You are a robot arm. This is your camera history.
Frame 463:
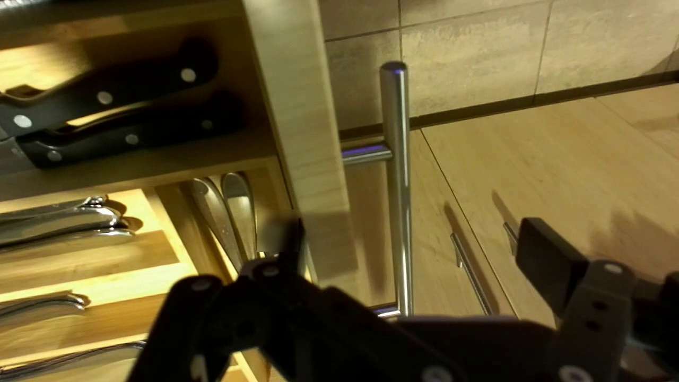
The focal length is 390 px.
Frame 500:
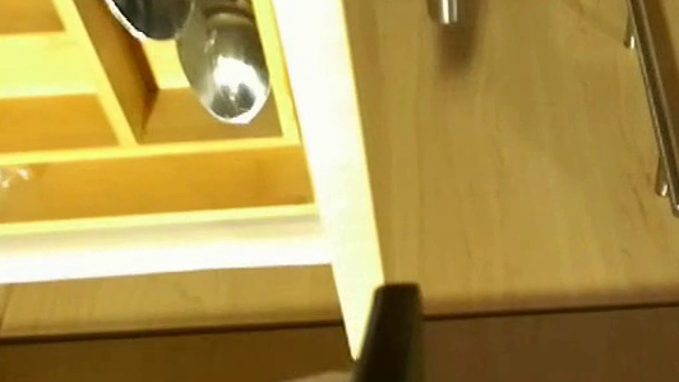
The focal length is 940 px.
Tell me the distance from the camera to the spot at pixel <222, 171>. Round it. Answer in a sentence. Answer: Its depth is about 39 cm.
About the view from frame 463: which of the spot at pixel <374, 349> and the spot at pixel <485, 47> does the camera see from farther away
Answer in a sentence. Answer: It's the spot at pixel <485, 47>.
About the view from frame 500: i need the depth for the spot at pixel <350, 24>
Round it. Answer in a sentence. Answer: It's roughly 28 cm from the lens.
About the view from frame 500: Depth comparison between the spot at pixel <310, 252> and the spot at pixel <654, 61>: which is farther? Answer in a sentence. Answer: I'd go with the spot at pixel <654, 61>.
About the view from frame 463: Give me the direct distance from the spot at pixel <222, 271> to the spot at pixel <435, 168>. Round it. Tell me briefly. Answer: Close to 63 cm.
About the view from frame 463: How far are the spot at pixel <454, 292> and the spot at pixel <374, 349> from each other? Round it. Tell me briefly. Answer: About 54 cm apart.
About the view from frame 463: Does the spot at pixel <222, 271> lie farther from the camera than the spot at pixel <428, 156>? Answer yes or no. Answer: No.
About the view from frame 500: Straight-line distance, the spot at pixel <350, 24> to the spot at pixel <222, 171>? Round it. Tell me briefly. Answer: Roughly 13 cm in a straight line.
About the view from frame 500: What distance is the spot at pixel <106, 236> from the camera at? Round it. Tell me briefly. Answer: About 40 cm from the camera.
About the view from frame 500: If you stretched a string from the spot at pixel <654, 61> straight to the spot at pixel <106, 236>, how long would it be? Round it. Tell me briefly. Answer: ~38 cm
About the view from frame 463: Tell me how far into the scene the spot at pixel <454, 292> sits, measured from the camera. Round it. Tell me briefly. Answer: Maybe 58 cm.
